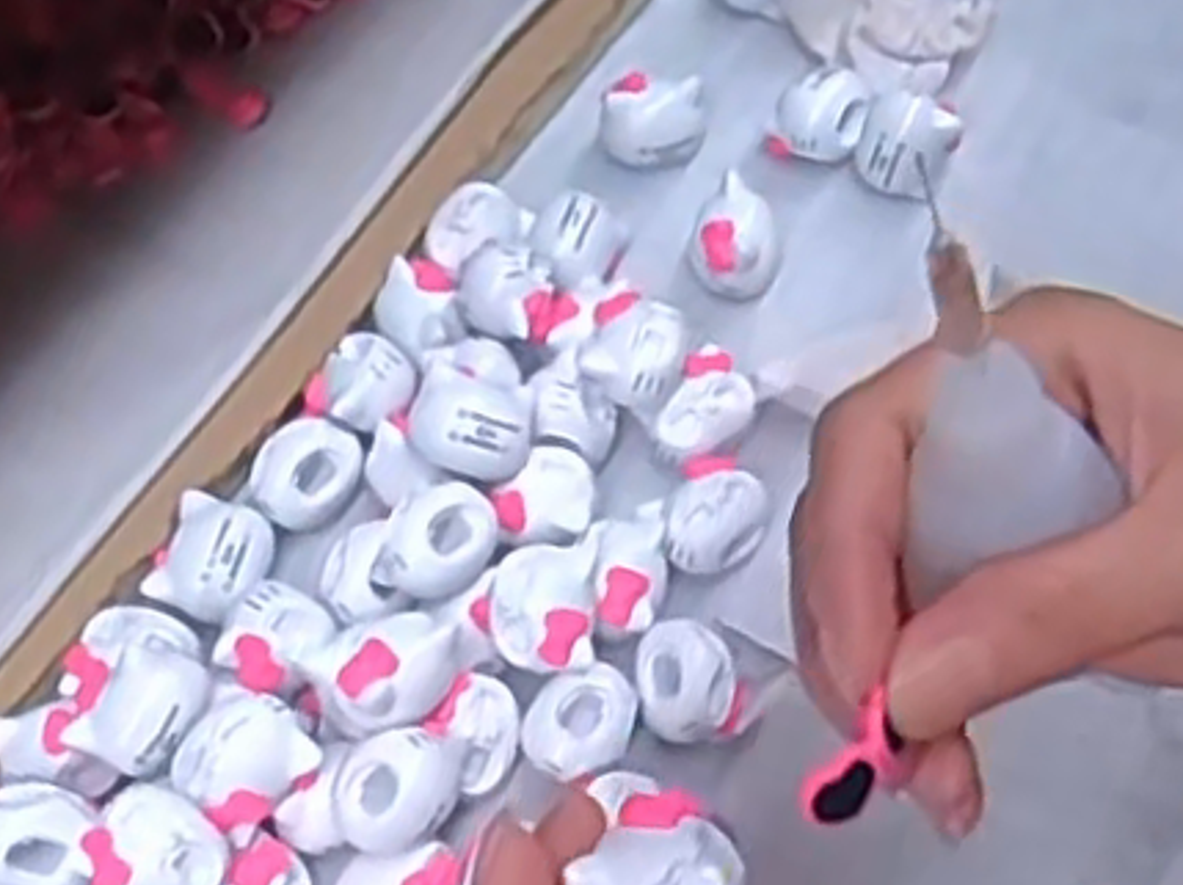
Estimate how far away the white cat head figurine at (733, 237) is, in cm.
37.4
